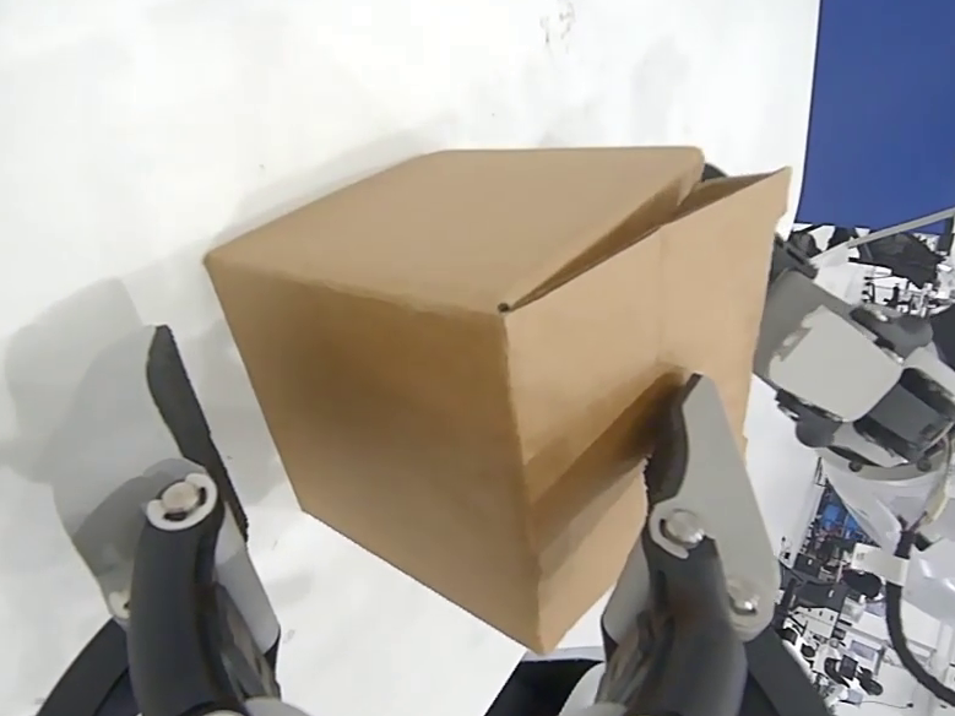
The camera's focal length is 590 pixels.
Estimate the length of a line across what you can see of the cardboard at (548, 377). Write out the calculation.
Real size ~ 12.6 cm
Opposite edges: (291, 479), (764, 292)
Apparent size = sqrt((764 - 291)**2 + (479 - 292)**2) = 509 px
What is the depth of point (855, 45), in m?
0.879
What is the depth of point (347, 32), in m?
0.145
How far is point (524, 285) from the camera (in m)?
0.086
